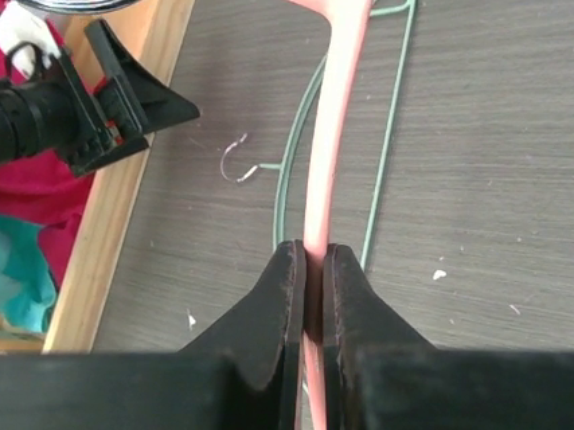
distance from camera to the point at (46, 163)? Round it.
69 cm

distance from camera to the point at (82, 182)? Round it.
71 cm

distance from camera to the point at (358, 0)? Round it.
12 cm

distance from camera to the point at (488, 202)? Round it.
44 cm

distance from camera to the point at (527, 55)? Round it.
45 cm

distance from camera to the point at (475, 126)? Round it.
46 cm

